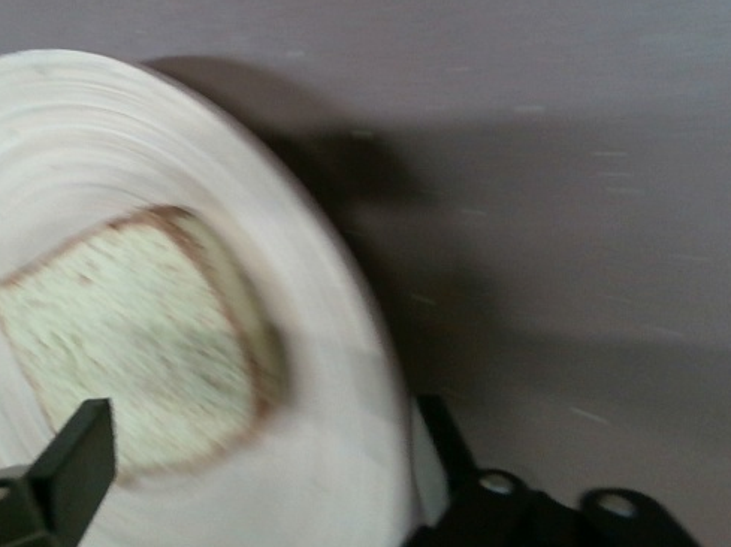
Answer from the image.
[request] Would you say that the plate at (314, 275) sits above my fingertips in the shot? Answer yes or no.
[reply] yes
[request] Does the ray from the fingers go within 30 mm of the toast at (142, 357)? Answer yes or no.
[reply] no
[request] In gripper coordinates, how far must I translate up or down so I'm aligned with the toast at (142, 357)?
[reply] down 2.2 cm
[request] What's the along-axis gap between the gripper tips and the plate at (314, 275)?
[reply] 4.6 cm
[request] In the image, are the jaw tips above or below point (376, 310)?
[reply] below
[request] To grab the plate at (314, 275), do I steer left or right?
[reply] right
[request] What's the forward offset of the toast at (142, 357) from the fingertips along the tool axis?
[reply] 9.6 cm
